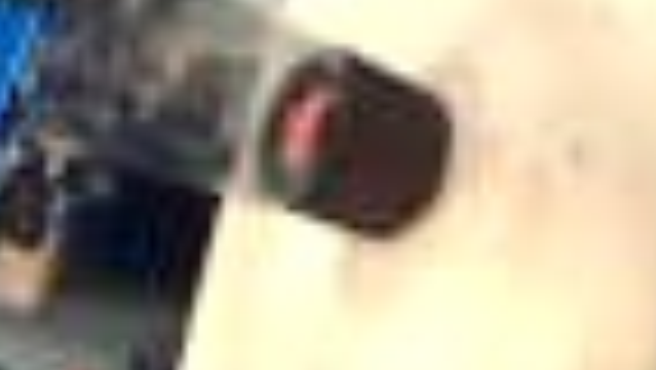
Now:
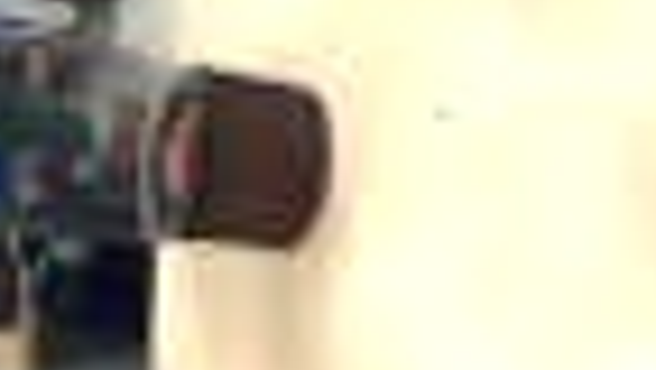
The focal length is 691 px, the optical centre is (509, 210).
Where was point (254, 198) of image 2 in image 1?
[368, 191]
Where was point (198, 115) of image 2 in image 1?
[332, 99]
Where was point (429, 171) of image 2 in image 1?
[549, 203]
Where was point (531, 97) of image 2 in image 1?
out of view
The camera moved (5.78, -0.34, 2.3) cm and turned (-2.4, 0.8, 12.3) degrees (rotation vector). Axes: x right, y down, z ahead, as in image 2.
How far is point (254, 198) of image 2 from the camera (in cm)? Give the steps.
Match in image 1: (368, 191)
Lens distortion: too large to triangulate
Estimated depth ≈ 41.5 cm
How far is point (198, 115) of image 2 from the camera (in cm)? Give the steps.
Match in image 1: (332, 99)
Lens distortion: too large to triangulate
Estimated depth ≈ 39.0 cm
